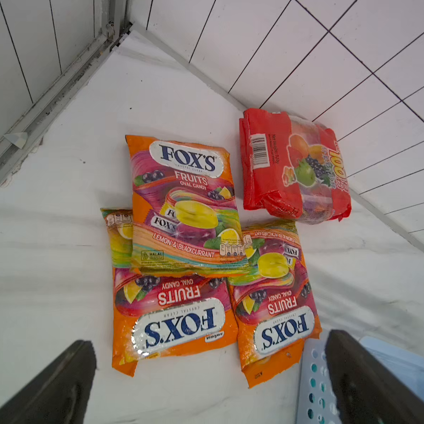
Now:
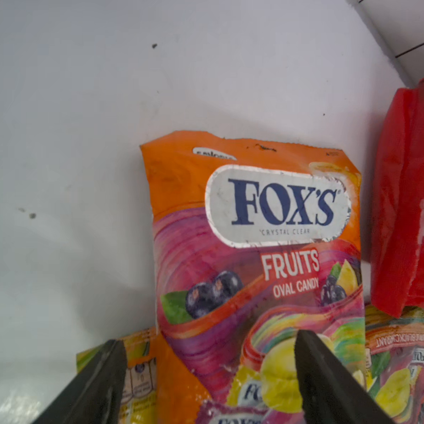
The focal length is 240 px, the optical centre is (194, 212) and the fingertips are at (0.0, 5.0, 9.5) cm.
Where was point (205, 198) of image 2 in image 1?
[149, 148]
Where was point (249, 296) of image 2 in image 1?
[169, 180]
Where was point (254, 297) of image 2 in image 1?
[171, 181]
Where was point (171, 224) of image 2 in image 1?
[136, 155]
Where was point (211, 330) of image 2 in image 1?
[152, 187]
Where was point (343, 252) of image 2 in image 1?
[223, 183]
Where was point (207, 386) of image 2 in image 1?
[151, 204]
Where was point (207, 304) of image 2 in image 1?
[150, 178]
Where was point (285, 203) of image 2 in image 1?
[187, 157]
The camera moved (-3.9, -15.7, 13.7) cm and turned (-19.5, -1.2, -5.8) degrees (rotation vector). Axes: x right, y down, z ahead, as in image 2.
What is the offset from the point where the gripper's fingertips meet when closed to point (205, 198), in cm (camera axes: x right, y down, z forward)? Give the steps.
Same point in image 1: (149, 148)
Lens distortion: small, but non-square pixels can throw off triangulation
Depth by eye ≈ 10.2 cm
Right of the camera = (x - centre x) * depth / focal length = (205 - 194) * 10.2 / 240 = 0.5 cm
Down from the camera = (y - centre y) * depth / focal length = (198 - 212) * 10.2 / 240 = -0.6 cm
From the fingertips = (right, down, depth) - fingertips = (0.5, -0.6, 10.2) - (0.0, 5.0, 9.5) = (0.5, -5.6, 0.7) cm
Between the fingers? no
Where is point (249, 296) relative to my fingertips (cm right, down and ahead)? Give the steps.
Same point in image 1: (169, 180)
Lens distortion: small
Without the rotation = (169, 180) rotated by (19.5, 1.2, 5.8) degrees = (180, 87)
Shift in y = 87 - 296 = -209 px
Pixels from centre = 87 - 212 = -125 px
Depth = (focal length * move down - pixels from centre * move ahead) / shift = (240 * (-15.7) - (-125) * 13.7) / (-209) = (-3768 - (-1712.5)) / (-209) = -2055.5 / (-209) = 9.8 cm
Right of the camera ≈ 2.3 cm
Down from the camera ≈ 3.2 cm
From the fingertips = (right, down, depth) - fingertips = (2.3, 3.2, 9.8) - (0.0, 5.0, 9.5) = (2.3, -1.8, 0.3) cm
Between the fingers? maybe
